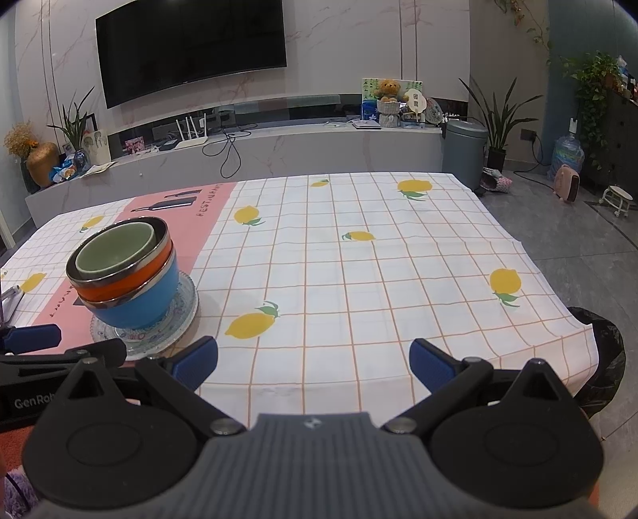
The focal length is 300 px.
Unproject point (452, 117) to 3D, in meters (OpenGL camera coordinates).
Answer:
(0.865, 0.955, -1.570)

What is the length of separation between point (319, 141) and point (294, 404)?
153.9 cm

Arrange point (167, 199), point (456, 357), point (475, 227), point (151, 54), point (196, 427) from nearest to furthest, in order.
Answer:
point (196, 427) < point (456, 357) < point (475, 227) < point (167, 199) < point (151, 54)

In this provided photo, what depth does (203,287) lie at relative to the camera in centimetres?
38.7

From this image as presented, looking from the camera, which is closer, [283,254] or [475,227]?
[283,254]

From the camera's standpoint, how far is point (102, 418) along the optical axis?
4.9 centimetres

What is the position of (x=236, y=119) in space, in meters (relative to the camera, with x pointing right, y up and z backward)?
(-0.503, 0.952, -1.687)

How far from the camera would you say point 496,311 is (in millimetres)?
320

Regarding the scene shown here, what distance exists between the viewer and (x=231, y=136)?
1577mm

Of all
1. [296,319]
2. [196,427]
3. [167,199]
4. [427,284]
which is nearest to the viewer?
[196,427]

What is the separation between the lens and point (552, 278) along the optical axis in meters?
0.93

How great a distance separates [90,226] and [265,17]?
145.2 centimetres

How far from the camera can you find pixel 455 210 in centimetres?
52.6

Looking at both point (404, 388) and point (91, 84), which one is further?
point (91, 84)

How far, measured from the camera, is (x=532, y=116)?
1.59 meters

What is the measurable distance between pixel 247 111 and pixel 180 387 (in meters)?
1.94

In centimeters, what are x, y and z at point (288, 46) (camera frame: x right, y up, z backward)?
(-15.8, 130.5, -139.6)

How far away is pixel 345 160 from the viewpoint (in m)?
1.62

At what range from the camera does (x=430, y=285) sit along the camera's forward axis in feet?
1.20

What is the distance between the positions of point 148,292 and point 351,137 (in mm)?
1526

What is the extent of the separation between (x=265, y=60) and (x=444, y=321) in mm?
1680

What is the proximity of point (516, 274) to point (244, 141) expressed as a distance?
1517 millimetres

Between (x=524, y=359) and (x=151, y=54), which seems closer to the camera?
(x=524, y=359)
